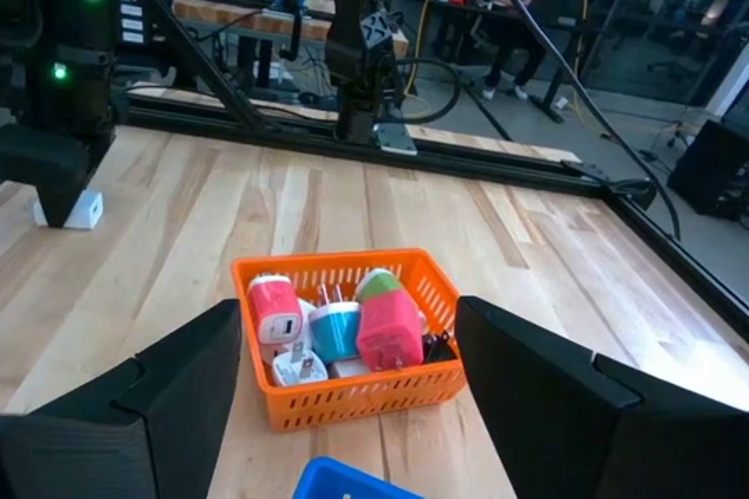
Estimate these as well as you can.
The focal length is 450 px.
To line the gripper up with the orange tray at (x=314, y=404), it should move 1.2 centimeters left and 11.8 centimeters down.
Relative to the fingertips, the closer of the white block at (x=86, y=214) and the blue basket at (x=333, y=480) is the blue basket.
Only counting the approach direction, the orange tray at (x=314, y=404) is forward of the fingertip plane by 11.2 centimeters.
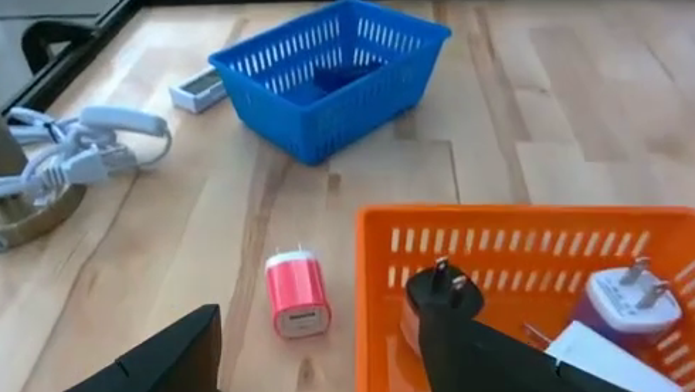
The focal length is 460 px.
Only counting the approach direction, the orange tray at (x=528, y=249) is forward of the fingertip plane by 10.6 centimeters.
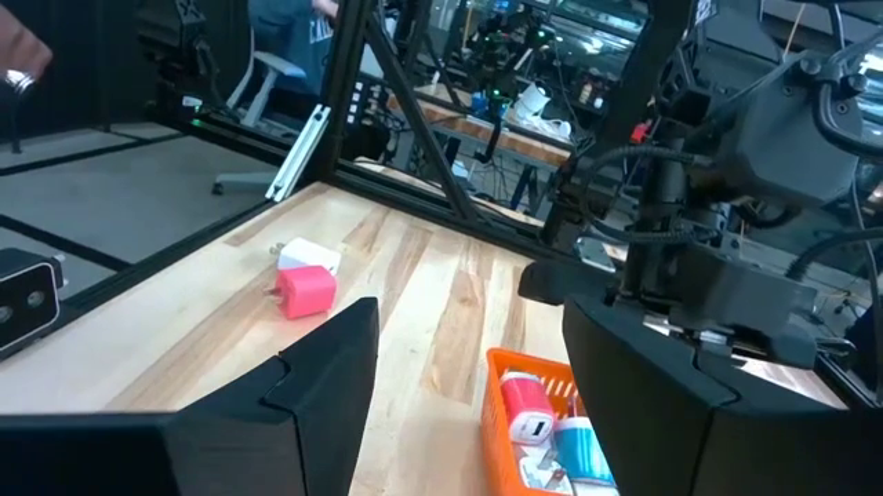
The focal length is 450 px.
Only counting the approach direction, the orange tray at (x=553, y=372) is forward of the fingertip plane by 17.5 centimeters.
